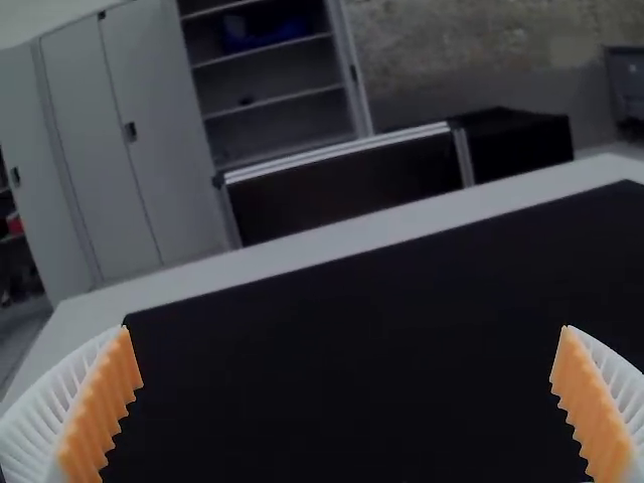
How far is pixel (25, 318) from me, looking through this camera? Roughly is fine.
3.6 meters
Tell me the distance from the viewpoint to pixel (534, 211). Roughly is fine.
0.9 meters
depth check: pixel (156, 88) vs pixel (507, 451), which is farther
pixel (156, 88)
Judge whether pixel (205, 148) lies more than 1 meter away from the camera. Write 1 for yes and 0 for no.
1
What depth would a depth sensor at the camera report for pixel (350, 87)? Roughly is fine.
3.4 meters
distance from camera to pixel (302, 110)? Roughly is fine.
3.9 meters
